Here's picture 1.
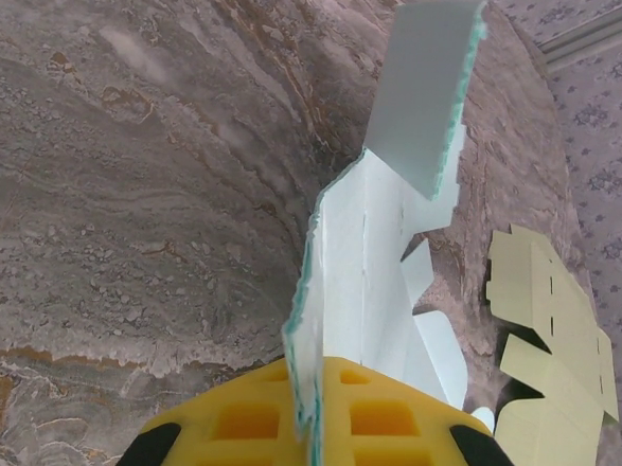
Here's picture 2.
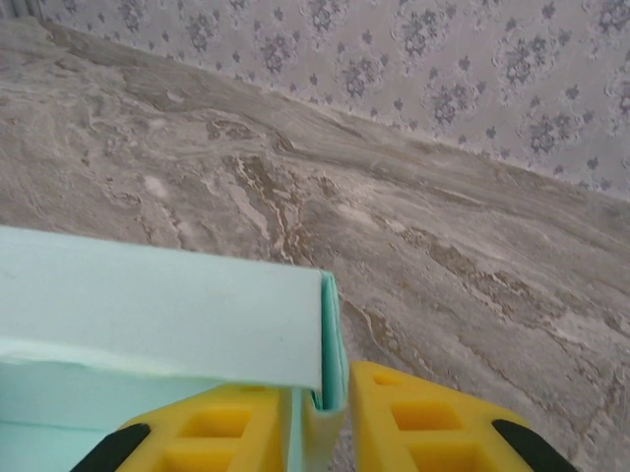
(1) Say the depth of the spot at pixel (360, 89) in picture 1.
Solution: 31.0 centimeters.
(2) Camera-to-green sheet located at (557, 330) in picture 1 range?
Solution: 40.4 centimeters.
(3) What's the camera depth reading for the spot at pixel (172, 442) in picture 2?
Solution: 5.9 centimeters.
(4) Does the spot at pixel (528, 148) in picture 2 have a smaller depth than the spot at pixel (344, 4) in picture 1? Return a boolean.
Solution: False
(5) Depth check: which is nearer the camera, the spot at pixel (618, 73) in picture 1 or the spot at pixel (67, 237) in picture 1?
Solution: The spot at pixel (67, 237) in picture 1.
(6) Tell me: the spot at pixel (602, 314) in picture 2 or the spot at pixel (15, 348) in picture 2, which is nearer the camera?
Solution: The spot at pixel (15, 348) in picture 2.
